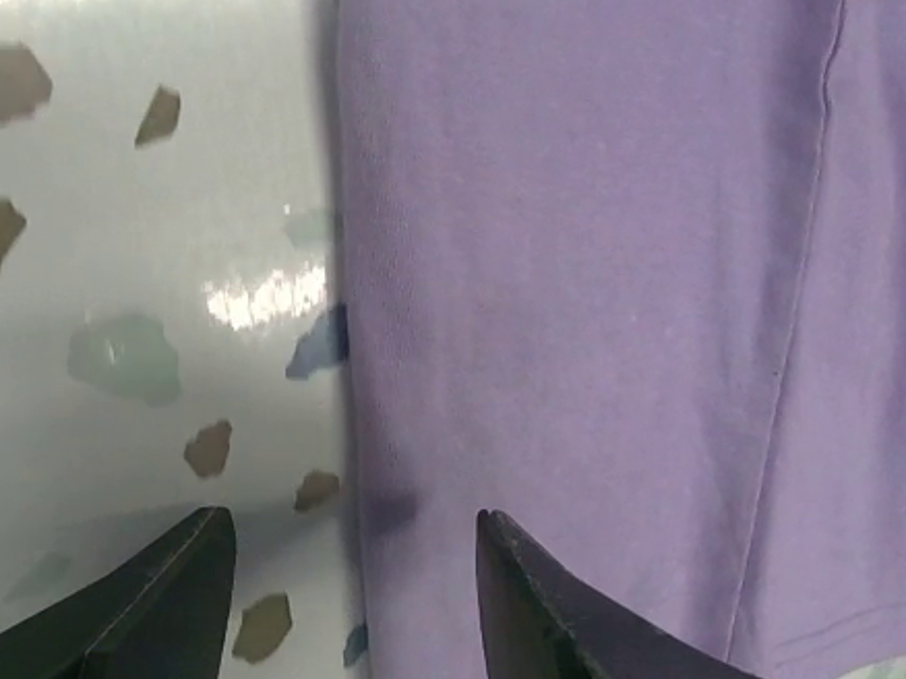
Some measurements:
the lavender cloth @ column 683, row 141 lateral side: Right.
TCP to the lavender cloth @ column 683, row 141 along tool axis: 81 mm.
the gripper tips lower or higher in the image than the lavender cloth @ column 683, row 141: Lower.
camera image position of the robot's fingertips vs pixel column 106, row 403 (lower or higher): Lower.
